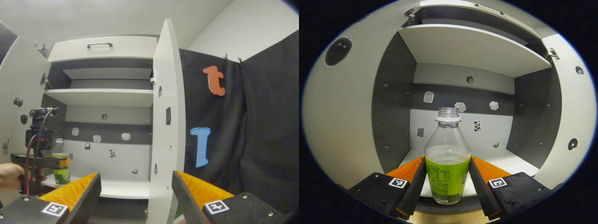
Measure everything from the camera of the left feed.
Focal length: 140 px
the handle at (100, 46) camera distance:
21 in
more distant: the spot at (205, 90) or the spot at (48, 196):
the spot at (205, 90)
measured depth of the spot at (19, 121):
12 in
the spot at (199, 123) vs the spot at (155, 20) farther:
the spot at (155, 20)
